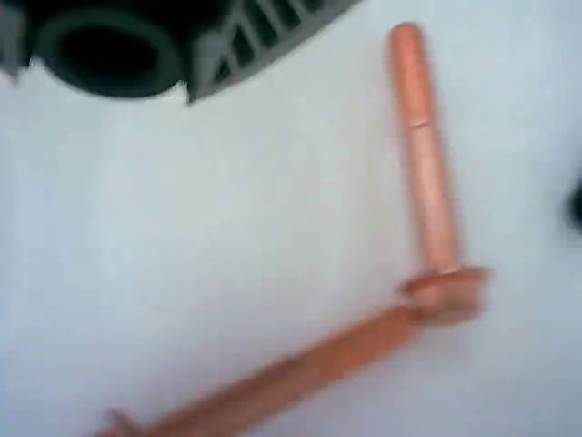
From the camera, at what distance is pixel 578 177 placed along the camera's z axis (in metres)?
0.19

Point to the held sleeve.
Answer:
(110, 55)
